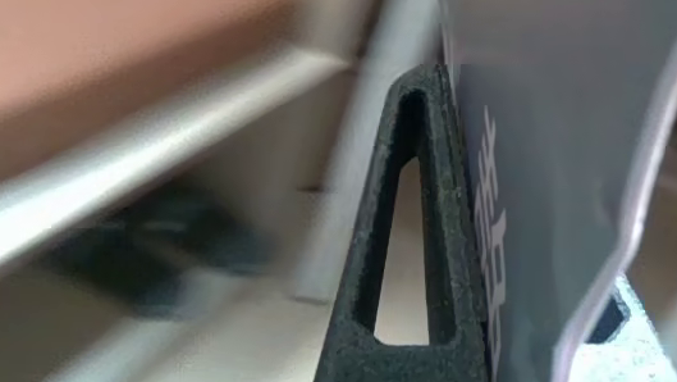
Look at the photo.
I need to know which of the spot at pixel (23, 230) and the spot at pixel (255, 381) is farther from the camera.
[A] the spot at pixel (255, 381)
[B] the spot at pixel (23, 230)

[A] the spot at pixel (255, 381)

how far away is the spot at pixel (37, 78) from the camera in this shot
[A] 0.330 metres
[B] 0.699 metres

[B] 0.699 metres

Which has the larger distance to the camera, the spot at pixel (296, 298) or the spot at pixel (96, 130)?
[A] the spot at pixel (96, 130)
[B] the spot at pixel (296, 298)

[B] the spot at pixel (296, 298)

Depth of the spot at pixel (288, 169) from the viewer?
[A] 1.957 metres
[B] 1.160 metres

[B] 1.160 metres

